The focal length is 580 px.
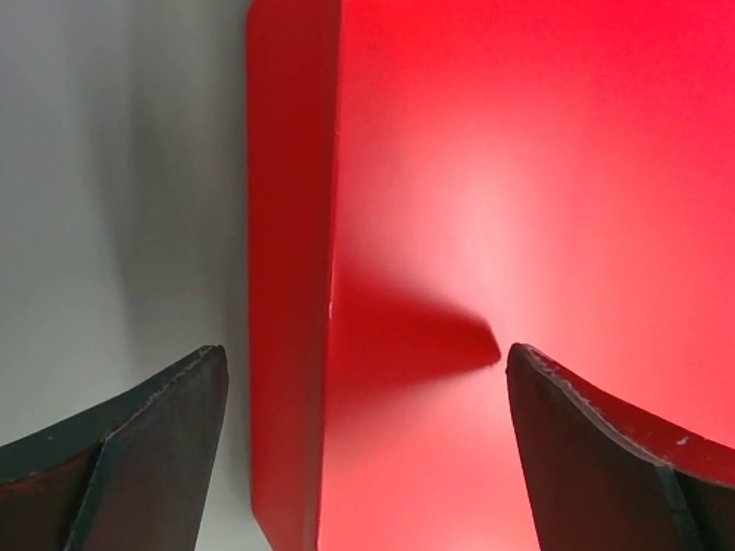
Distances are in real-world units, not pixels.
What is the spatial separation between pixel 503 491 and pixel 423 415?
0.040 meters

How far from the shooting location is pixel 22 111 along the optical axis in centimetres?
14.9

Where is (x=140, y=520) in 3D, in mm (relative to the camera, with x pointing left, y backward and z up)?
(38, -94, -41)

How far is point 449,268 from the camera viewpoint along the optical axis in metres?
0.143

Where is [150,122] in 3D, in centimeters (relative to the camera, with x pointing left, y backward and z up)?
(6.2, -16.5, 4.4)

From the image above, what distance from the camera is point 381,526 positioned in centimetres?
15.5

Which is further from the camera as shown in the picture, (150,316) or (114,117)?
(150,316)

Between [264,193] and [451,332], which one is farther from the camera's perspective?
[264,193]

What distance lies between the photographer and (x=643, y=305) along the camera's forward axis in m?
0.171

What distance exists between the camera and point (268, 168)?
0.164 meters

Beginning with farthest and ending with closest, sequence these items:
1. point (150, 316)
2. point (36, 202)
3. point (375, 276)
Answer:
1. point (150, 316)
2. point (36, 202)
3. point (375, 276)

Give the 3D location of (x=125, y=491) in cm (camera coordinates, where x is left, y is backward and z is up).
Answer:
(3.8, -8.8, -3.3)

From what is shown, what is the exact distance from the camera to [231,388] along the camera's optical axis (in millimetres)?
201

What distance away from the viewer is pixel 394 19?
123 mm

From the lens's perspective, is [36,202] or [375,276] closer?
[375,276]

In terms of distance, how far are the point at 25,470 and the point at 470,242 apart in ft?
0.340

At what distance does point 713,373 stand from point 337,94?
15.7cm

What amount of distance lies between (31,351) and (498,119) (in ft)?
0.475

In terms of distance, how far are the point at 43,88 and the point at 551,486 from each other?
155 mm

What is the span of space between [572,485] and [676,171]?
104 millimetres

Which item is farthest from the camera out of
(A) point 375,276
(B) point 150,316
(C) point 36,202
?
(B) point 150,316

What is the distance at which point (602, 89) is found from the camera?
0.146m

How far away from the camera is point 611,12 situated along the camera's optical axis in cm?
14.2
